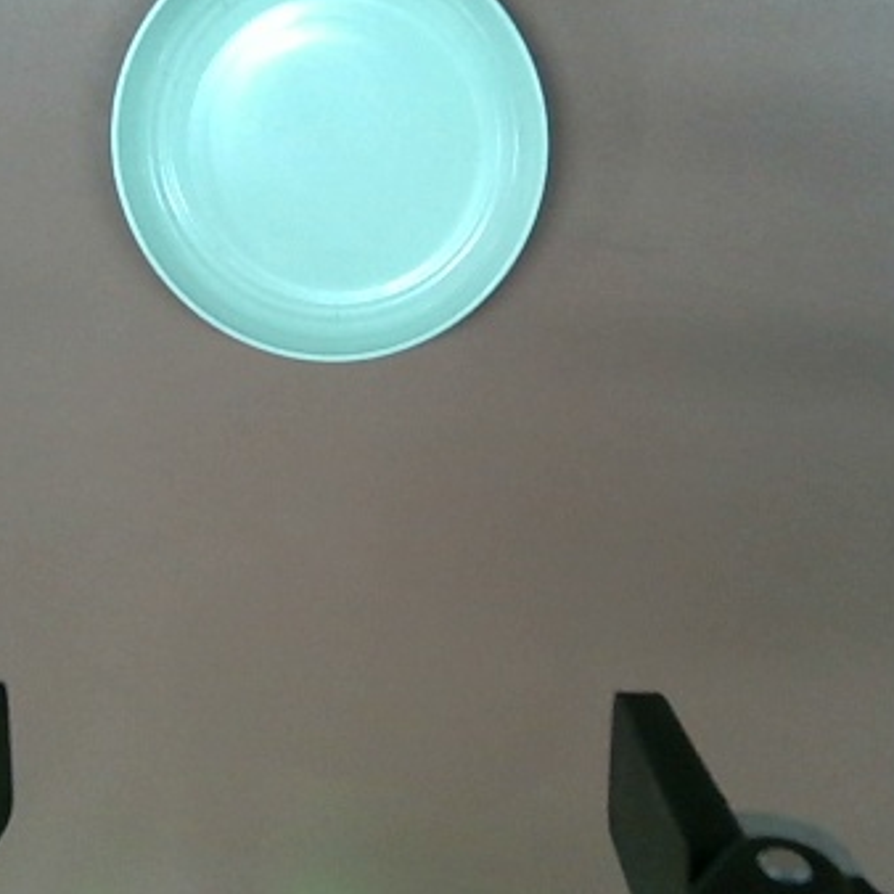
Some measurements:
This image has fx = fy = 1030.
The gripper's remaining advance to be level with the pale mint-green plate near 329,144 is 33.4 centimetres.
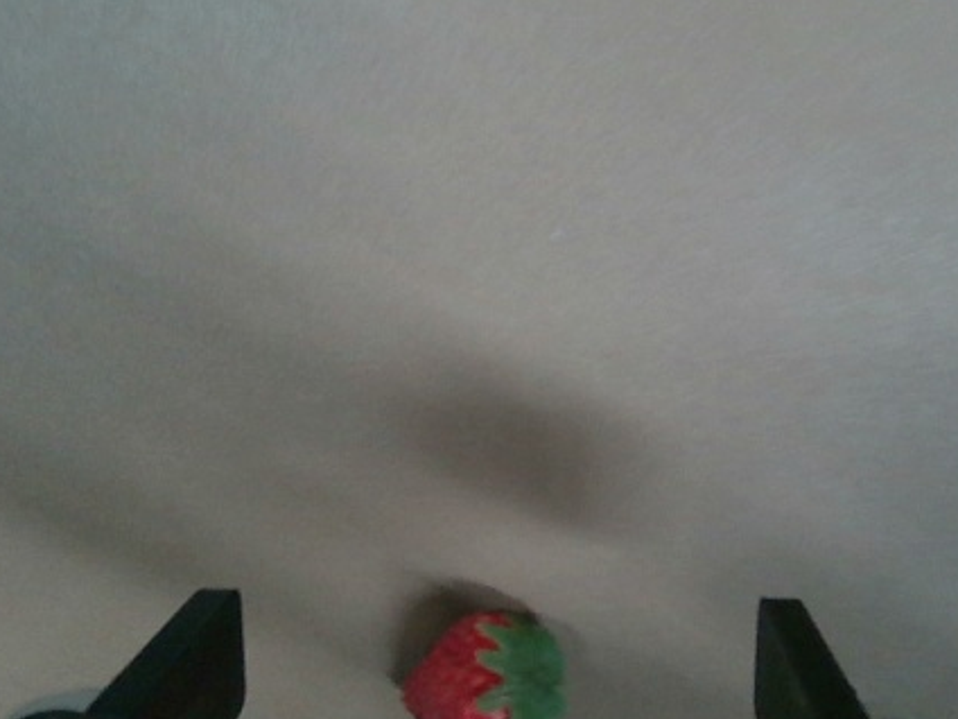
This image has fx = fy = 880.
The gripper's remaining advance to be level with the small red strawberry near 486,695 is 2.2 centimetres.
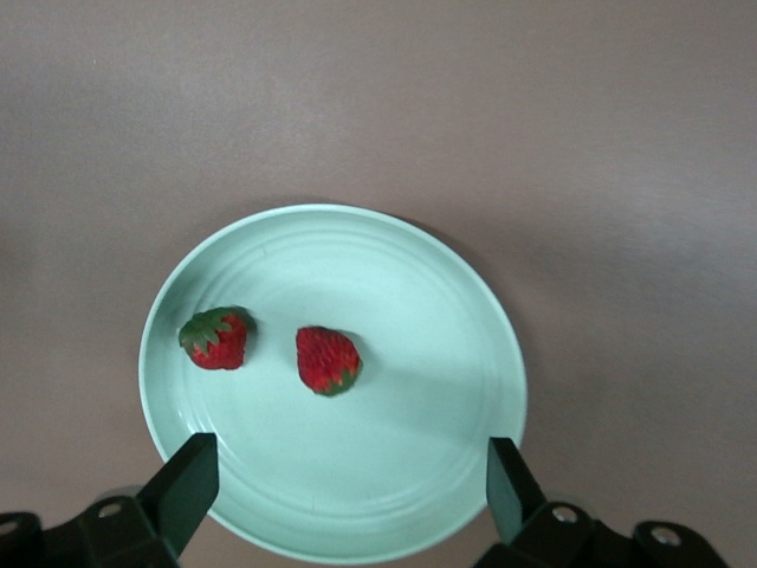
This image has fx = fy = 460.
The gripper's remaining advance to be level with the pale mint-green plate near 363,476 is 9.6 centimetres.
